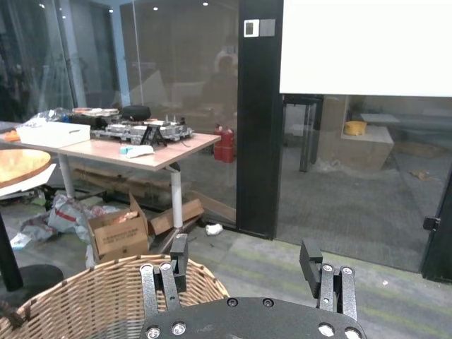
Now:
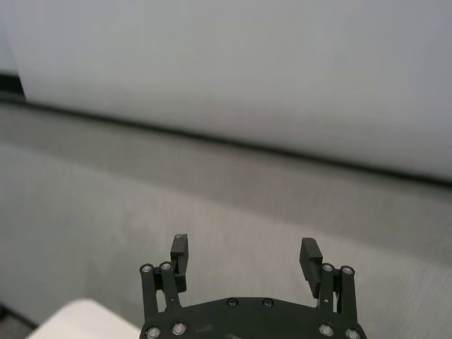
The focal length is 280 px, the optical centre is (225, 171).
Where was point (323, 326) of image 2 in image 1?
on the gripper
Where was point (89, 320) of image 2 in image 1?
out of view
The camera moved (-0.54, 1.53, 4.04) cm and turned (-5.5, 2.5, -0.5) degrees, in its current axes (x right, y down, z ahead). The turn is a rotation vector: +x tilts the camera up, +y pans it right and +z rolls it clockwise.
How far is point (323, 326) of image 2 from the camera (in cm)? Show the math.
In image 1: it moves with the camera, so can't triangulate
Depth ≈ 10.3 cm
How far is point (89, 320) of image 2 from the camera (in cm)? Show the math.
In image 1: out of view, so can't triangulate
Depth ≈ 56.8 cm
